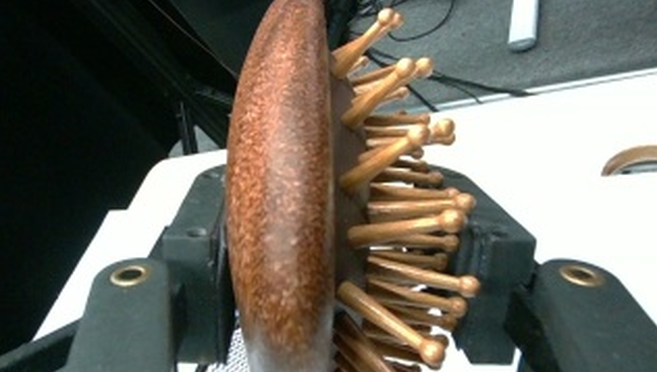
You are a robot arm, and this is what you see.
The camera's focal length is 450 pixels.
Which is nearest the camera out of the spot at (443, 200) and the brush @ (283, 161)? brush @ (283, 161)
Looking at this photo, is the spot at (462, 300) or the spot at (628, 219) farther from where the picture was taken? spot at (628, 219)
What is the distance between the camera and the spot at (221, 287)? In cm, please. Number only. 7.6
From the viewpoint of this shot, is the spot at (391, 252) under 10cm away? yes
Depth to the spot at (342, 121), please. In cm, please. Number only. 8.6
In the actual world, the spot at (391, 252) is how far from the brush @ (283, 161)? In cm, please. Number only. 3.2
how far away is the spot at (221, 287) from the spot at (628, 219)
In cm, please. Number only. 25.3
